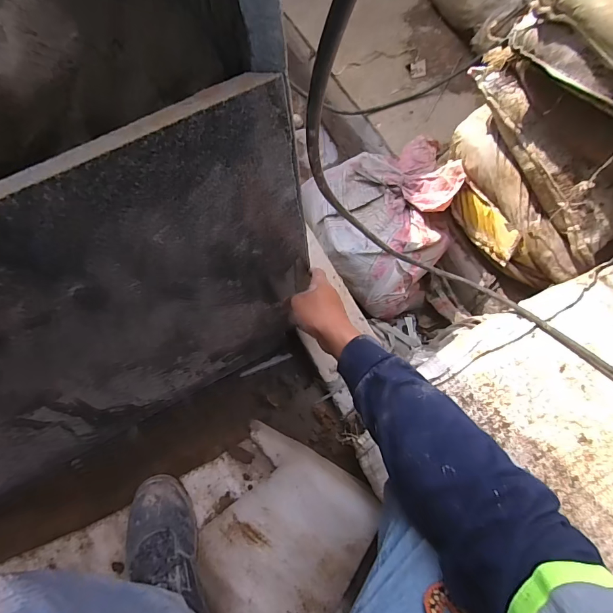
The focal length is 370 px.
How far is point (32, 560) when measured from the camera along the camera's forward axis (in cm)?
64.4

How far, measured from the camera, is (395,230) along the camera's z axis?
815 mm

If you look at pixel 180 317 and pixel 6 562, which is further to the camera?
pixel 6 562

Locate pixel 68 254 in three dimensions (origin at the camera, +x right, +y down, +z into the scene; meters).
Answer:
(-0.193, -0.042, 0.297)

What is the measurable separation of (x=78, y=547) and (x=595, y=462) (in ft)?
2.66

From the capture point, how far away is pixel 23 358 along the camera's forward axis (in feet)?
1.24

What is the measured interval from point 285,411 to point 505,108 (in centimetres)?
68.9

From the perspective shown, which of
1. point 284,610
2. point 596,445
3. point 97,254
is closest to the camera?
point 97,254

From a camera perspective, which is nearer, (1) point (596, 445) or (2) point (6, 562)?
(1) point (596, 445)

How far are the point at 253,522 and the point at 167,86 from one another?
2.010ft

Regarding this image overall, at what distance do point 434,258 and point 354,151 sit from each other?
43.3 cm

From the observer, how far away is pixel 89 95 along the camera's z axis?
260mm

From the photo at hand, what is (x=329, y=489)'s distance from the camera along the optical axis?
59.2 centimetres

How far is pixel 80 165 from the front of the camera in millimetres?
238

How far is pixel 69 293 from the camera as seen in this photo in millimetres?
335

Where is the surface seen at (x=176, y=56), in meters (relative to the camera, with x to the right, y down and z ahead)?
(-0.092, -0.177, 0.259)

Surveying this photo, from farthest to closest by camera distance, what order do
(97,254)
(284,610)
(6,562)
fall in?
(6,562) → (284,610) → (97,254)

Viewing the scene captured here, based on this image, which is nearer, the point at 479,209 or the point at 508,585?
the point at 508,585

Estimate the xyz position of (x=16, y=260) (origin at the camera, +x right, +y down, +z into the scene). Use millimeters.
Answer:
(-218, -34, 275)

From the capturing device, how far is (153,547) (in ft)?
1.84

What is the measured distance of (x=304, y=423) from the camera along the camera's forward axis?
717mm

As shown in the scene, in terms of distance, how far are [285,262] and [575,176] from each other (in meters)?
0.48

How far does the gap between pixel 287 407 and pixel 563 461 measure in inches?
17.91
